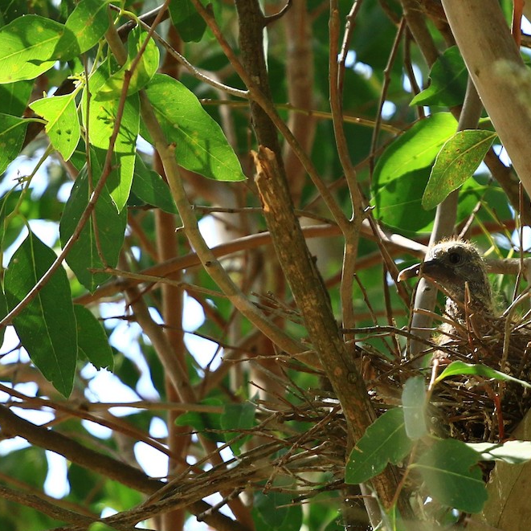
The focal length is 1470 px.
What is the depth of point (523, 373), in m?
1.07
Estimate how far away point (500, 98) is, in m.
0.92
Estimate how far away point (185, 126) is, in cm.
102.8
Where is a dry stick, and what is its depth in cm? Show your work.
Location: (321, 315)
Edges: (258, 153), (402, 515)
Size in pixels = √((402 − 258)² + (515 − 153)²) = 390 px
Physical size ≈ 24.1 cm
Distance from the camera = focal length × physical size ÷ size in pixels = 1470 × 24.1 ÷ 390 = 90.8 cm
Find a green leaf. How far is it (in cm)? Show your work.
Location: (44, 314)
Edges: (27, 235), (66, 397)
Size in pixels = √((66 − 27)² + (397 − 235)²) = 167 px
Physical size ≈ 11.9 cm
Distance from the camera = focal length × physical size ÷ size in pixels = 1470 × 11.9 ÷ 167 = 104.7 cm
